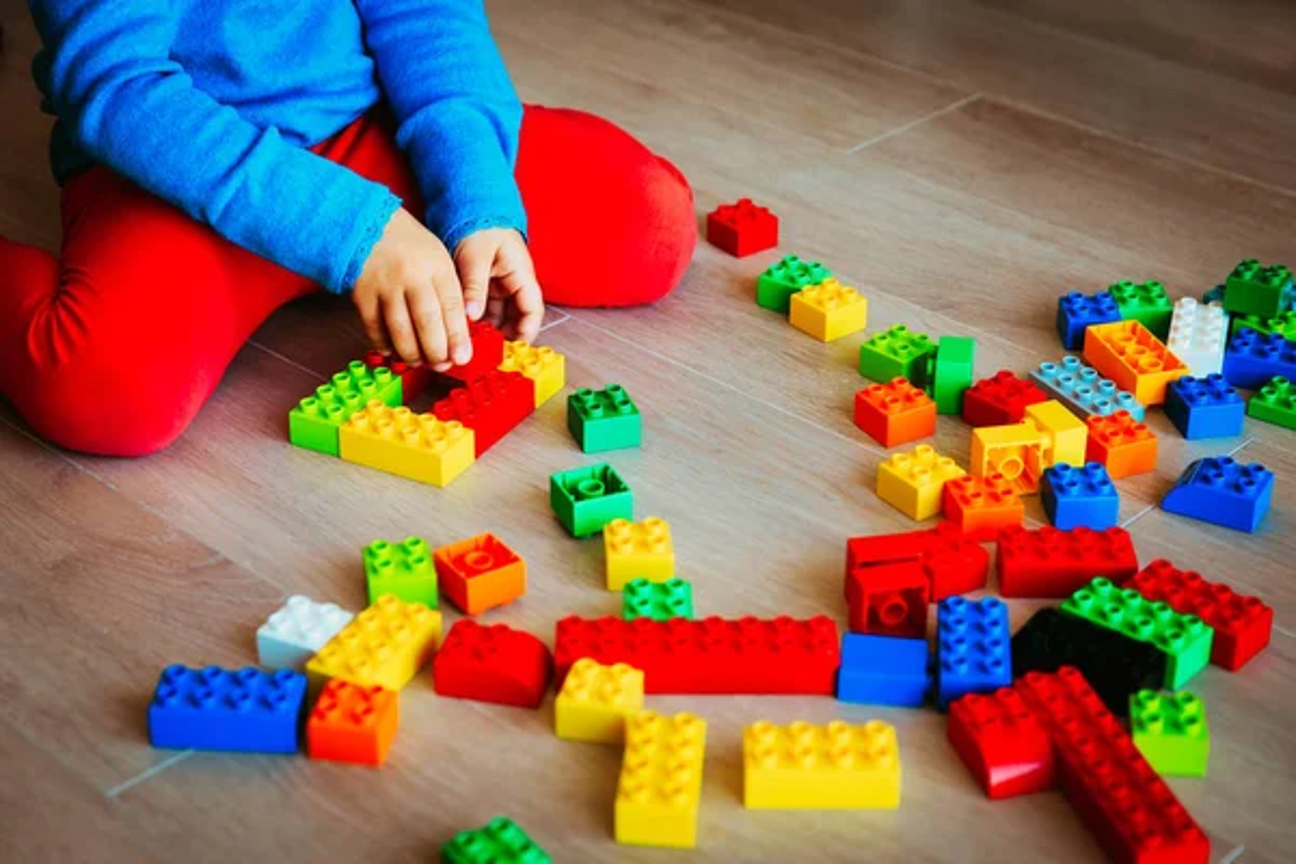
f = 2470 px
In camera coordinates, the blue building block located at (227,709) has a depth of 103.9 cm.
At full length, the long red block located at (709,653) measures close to 12.5 cm.
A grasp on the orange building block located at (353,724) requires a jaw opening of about 3.7 cm.
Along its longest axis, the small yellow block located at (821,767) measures 6.4 cm.
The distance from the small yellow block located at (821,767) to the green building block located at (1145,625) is 17.0 cm.
